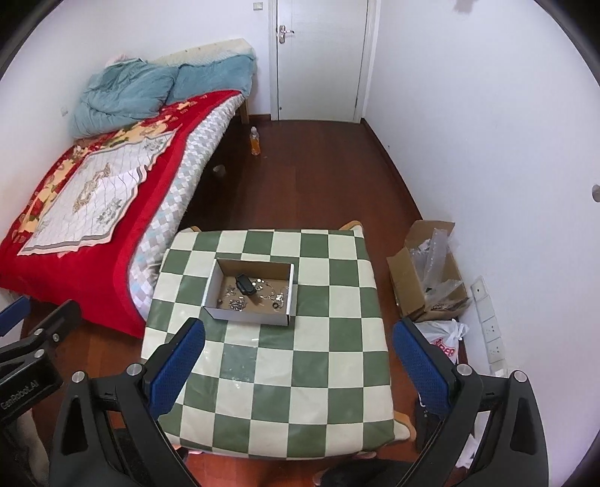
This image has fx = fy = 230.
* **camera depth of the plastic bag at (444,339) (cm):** 66
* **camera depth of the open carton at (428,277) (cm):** 93
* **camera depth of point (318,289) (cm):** 54
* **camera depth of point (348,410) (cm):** 38
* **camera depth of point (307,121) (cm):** 208
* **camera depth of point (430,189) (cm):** 109
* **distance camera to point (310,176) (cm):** 151
